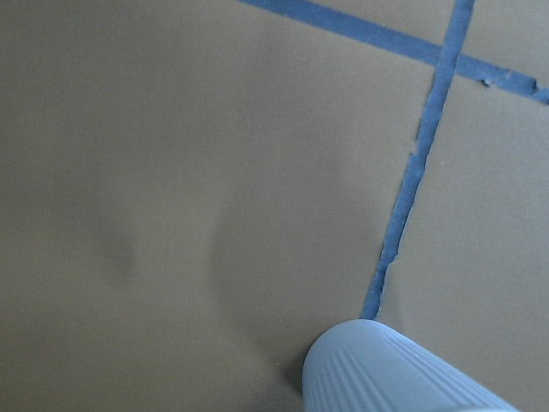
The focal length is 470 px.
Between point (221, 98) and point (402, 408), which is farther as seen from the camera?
point (221, 98)

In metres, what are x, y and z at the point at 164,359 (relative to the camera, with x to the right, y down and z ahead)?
(-0.052, 0.073, 0.224)

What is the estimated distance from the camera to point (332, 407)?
0.168 metres

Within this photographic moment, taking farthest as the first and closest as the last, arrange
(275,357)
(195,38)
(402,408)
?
(275,357) > (195,38) > (402,408)

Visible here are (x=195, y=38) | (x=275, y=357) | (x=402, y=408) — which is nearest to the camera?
(x=402, y=408)

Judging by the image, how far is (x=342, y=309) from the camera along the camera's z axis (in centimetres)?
23.0

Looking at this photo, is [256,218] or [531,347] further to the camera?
[531,347]

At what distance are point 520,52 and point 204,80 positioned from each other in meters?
0.154

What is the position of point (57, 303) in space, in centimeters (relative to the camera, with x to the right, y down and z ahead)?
(-9.9, 4.5, 21.6)

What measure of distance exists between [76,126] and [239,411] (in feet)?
0.509

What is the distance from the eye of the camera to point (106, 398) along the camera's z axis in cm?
22.4

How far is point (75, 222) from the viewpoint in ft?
0.699

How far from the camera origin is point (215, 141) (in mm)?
215

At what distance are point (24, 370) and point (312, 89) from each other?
0.186 meters

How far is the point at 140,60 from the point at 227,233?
87 millimetres

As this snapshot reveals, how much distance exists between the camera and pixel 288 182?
22.0 centimetres

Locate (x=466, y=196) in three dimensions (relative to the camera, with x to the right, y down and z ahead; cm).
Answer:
(9.6, -0.5, 22.9)

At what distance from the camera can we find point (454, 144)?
0.226 metres

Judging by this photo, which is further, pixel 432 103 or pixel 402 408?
pixel 432 103

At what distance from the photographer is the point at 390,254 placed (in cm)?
22.9

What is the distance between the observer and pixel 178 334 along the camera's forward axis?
0.223m

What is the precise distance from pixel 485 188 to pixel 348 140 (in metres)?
0.075

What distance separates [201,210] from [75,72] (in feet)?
0.267
